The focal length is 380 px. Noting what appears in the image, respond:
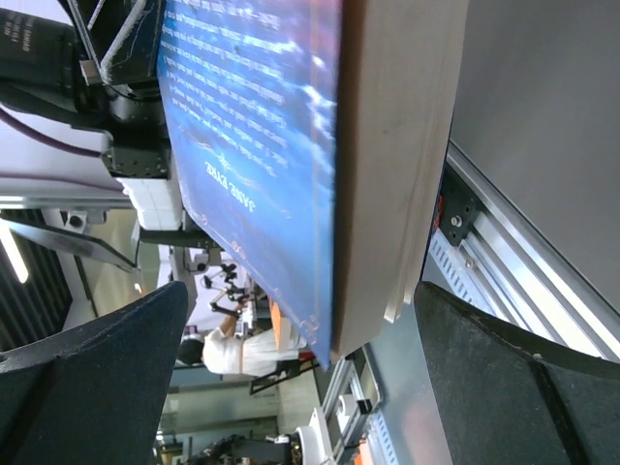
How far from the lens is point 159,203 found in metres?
0.450

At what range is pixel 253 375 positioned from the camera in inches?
116.59

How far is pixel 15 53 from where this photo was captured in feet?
0.771

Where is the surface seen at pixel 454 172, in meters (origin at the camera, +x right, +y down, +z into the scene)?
(0.183, -0.079, 0.478)

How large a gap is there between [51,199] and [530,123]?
0.824 m

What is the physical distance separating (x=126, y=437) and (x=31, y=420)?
0.131 feet

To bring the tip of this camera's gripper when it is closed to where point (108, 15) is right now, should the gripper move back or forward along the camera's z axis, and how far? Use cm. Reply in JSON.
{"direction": "forward", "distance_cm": 2.3}

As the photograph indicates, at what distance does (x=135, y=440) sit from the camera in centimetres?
10.2

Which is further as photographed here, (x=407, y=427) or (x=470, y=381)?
(x=407, y=427)

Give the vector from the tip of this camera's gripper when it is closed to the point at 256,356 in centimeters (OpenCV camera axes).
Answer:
(-39.0, 86.1, 262.7)

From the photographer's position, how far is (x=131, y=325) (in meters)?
0.100

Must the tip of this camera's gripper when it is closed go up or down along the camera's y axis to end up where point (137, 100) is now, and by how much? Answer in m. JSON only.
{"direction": "up", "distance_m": 0.116}

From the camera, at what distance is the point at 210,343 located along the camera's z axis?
2860mm

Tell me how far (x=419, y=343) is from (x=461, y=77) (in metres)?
0.372

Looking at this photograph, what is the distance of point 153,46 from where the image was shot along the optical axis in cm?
17.0

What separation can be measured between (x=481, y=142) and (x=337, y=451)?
0.760 m

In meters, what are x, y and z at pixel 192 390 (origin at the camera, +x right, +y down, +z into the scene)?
(-1.385, 1.826, 4.441)

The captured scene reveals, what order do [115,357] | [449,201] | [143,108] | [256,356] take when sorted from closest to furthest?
[115,357]
[143,108]
[449,201]
[256,356]

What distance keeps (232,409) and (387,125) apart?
5.097 meters

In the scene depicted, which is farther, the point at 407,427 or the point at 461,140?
the point at 407,427

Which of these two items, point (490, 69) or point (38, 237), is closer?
point (490, 69)

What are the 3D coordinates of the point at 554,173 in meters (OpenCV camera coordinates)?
(0.222, -0.056, 0.340)

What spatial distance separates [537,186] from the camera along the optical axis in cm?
35.9

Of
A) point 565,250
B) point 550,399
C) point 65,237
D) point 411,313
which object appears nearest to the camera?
point 550,399

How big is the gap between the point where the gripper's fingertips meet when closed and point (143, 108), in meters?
0.208

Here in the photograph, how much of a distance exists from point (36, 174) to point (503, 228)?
80.9 centimetres

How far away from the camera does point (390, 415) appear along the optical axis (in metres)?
0.662
